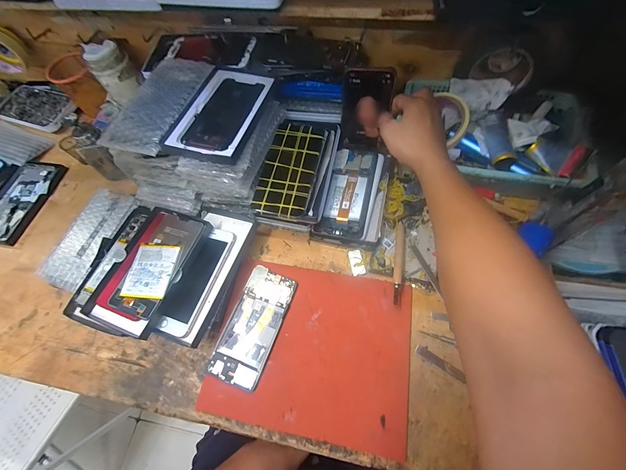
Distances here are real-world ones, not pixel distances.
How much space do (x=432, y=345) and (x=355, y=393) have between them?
0.384 feet

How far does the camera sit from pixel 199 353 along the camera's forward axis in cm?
38.0

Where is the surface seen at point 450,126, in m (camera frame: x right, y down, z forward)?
(0.235, -0.186, 0.472)

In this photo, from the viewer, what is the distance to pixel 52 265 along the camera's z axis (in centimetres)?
42.4

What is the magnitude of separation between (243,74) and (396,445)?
52.9 cm

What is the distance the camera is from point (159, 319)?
0.362 m

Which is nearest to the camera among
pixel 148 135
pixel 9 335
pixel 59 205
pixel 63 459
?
pixel 148 135

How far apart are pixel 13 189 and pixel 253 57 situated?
1.712 feet

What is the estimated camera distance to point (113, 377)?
372 millimetres

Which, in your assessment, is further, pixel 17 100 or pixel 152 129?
pixel 17 100

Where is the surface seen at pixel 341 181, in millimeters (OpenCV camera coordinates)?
(46, -86, 445)

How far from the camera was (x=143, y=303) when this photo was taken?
1.211 feet

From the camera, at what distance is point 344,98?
16.88 inches

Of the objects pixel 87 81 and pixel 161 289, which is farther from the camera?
pixel 87 81

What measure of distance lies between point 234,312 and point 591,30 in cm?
59.3

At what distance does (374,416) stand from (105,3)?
65.0 cm

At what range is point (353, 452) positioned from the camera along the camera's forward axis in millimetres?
317

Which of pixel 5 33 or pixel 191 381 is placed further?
pixel 5 33

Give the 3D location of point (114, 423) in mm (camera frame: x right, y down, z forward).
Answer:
(-513, 485, 713)

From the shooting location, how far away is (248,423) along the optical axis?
13.19 inches

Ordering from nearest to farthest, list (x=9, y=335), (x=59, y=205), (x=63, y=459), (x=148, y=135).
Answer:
(x=148, y=135) < (x=9, y=335) < (x=59, y=205) < (x=63, y=459)

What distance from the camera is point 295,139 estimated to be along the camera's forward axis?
428 mm

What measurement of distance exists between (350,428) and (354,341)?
96 millimetres
